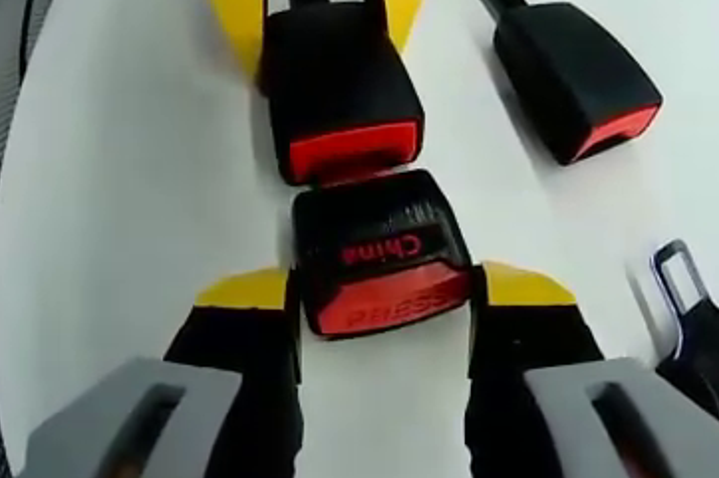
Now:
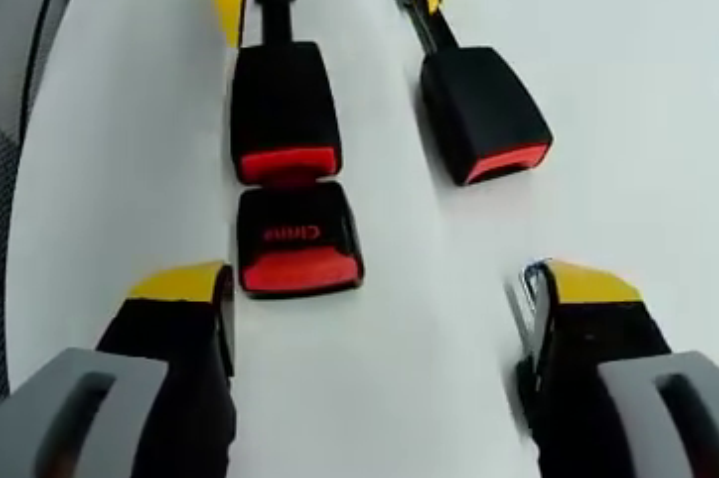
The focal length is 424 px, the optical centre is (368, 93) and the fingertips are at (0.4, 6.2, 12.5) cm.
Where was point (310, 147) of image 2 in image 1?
[384, 124]
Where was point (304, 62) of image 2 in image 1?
[353, 25]
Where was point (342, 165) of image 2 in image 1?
[421, 145]
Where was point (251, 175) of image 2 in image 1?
[302, 164]
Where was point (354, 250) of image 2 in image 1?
[464, 256]
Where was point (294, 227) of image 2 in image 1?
[385, 241]
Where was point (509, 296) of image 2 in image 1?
[633, 287]
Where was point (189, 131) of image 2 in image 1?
[206, 125]
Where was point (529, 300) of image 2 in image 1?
[662, 290]
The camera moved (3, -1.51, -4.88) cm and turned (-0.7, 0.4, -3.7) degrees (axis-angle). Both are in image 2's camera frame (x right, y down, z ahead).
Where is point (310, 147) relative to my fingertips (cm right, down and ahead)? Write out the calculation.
In image 1: (384, 124)
Lens distortion: small
Corrected for the turn = (384, 124) rotated by (0.7, -0.4, 3.7) degrees = (379, 120)
Shift in x = 379 - 310 = 69 px
Pixels from centre = 379 - 368 = 11 px
Depth = (focal length * move right - pixels from centre * move ahead) / shift = (424 * 3 - 11 * (-4.88)) / 69 = (1272 - (-53.68)) / 69 = 1325.68 / 69 = 19.2 cm
Right of the camera = (x - centre x) * depth / focal length = (310 - 368) * 19.2 / 424 = -2.6 cm
Down from the camera = (y - centre y) * depth / focal length = (147 - 93) * 19.2 / 424 = 2.4 cm
From the fingertips = (right, down, depth) - fingertips = (-2.6, 2.4, 19.2) - (0.4, 6.2, 12.5) = (-3.0, -3.8, 6.7) cm
Between the fingers? no
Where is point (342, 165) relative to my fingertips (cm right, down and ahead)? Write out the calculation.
In image 1: (421, 145)
Lens distortion: small
Corrected for the turn = (421, 145) rotated by (0.7, -0.4, 3.7) degrees = (415, 143)
Shift in x = 415 - 342 = 73 px
Pixels from centre = 415 - 368 = 47 px
Depth = (focal length * move right - pixels from centre * move ahead) / shift = (424 * 3 - 47 * (-4.88)) / 73 = (1272 - (-229.36)) / 73 = 1501.36 / 73 = 20.6 cm
Right of the camera = (x - centre x) * depth / focal length = (342 - 368) * 20.6 / 424 = -1.3 cm
Down from the camera = (y - centre y) * depth / focal length = (165 - 93) * 20.6 / 424 = 3.5 cm
From the fingertips = (right, down, depth) - fingertips = (-1.3, 3.5, 20.6) - (0.4, 6.2, 12.5) = (-1.7, -2.7, 8.1) cm
Between the fingers? no
